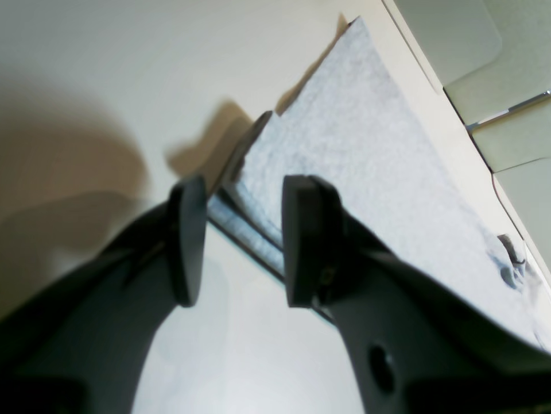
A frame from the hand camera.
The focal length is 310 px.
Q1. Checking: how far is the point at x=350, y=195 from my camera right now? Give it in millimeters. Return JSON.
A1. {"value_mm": 254}

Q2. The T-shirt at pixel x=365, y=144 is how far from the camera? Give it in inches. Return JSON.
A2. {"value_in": 11.8}

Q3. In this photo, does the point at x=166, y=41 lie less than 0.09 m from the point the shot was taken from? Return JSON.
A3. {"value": false}

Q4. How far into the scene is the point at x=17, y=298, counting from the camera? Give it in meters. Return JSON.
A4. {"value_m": 0.090}

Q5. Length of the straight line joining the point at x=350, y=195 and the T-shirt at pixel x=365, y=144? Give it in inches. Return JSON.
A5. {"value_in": 2.8}

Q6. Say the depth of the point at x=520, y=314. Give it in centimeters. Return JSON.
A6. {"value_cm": 46.7}

